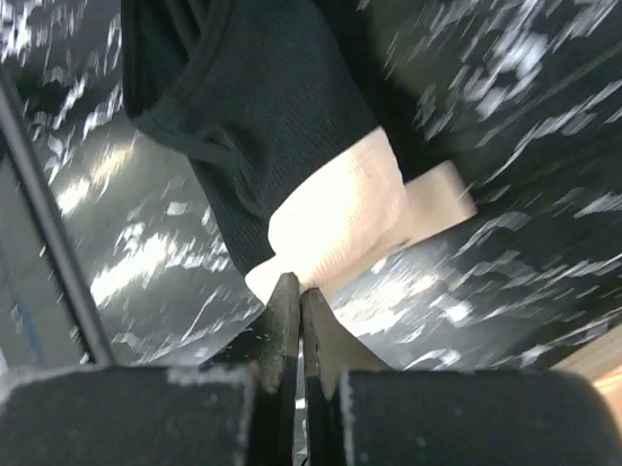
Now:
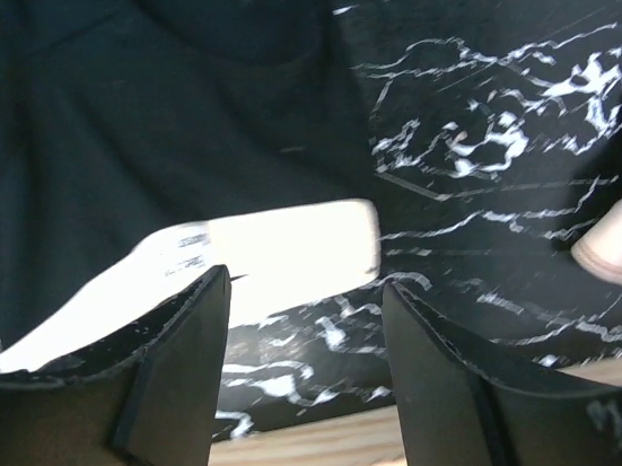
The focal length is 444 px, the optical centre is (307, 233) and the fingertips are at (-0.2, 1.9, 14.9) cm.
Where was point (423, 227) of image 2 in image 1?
[484, 173]
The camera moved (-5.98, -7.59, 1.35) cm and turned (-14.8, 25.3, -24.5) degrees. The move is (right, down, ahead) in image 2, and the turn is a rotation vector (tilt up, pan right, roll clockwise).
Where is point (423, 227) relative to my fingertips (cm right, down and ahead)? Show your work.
Same point in image 1: (484, 173)
Lens distortion: small
With the camera's turn undone = (484, 173) rotated by (14.8, -25.3, 24.5) degrees = (320, 99)
Disparity in y = 99 − 227 = -128 px
Pixels from centre = 99 − 233 = -134 px
Depth = (focal length × move down − pixels from centre × move ahead) ÷ disparity = (444 × (-7.59) − (-134) × 1.35) ÷ (-128) = (-3369.96 − (-180.9)) ÷ (-128) = -3189.06 ÷ (-128) = 24.9 cm
Right of the camera = (x − centre x) × depth ÷ focal length = (423 − 307) × 24.9 ÷ 444 = 6.5 cm
Down from the camera = (y − centre y) × depth ÷ focal length = (227 − 233) × 24.9 ÷ 444 = -0.3 cm
From the fingertips = (right, down, depth) − fingertips = (6.5, -0.3, 24.9) − (-0.2, 1.9, 14.9) = (6.7, -2.2, 10.0) cm
Would the fingertips close on that exact spot? no
